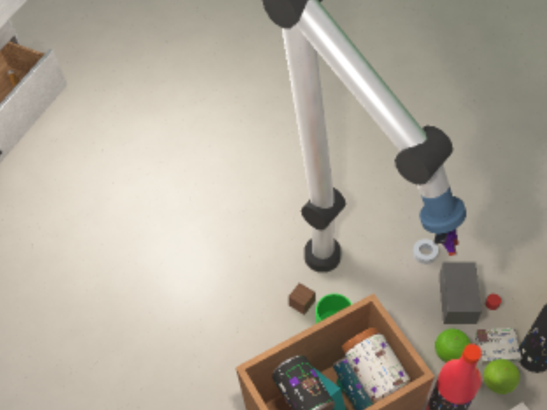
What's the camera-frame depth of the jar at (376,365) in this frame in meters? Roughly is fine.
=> About 1.2 m
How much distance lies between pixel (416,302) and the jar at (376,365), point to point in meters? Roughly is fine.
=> About 0.4 m
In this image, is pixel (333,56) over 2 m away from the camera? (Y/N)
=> N
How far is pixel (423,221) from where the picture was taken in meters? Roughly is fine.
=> About 1.2 m
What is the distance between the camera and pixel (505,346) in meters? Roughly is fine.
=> About 1.5 m
